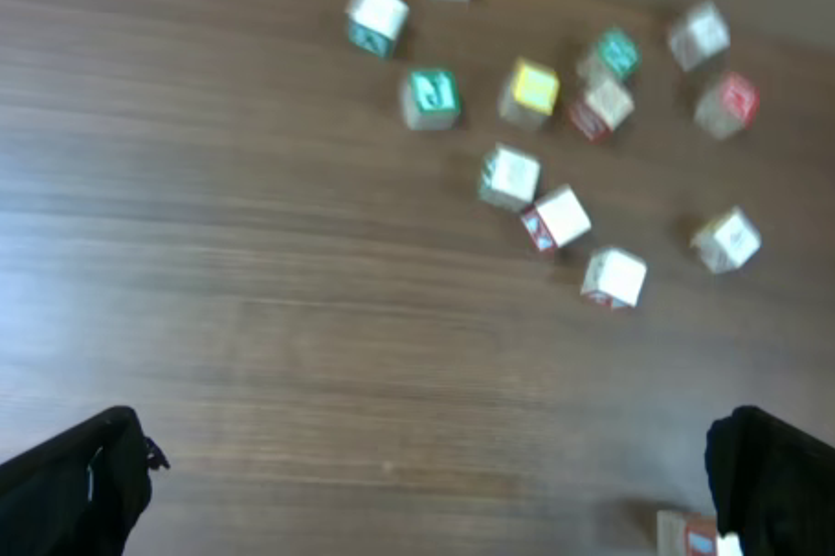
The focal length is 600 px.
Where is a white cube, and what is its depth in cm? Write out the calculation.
Position in the image: (613, 279)
Opposite edges: (606, 306), (622, 251)
Apparent size = √((622 - 606)² + (306 - 251)²) = 57 px
Physical size ≈ 4.0 cm
Distance = focal length · physical size / apparent size = 600 · 4.0 / 57 = 42.1 cm
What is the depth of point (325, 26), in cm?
43.8
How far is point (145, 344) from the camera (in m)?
0.359
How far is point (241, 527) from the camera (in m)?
0.347
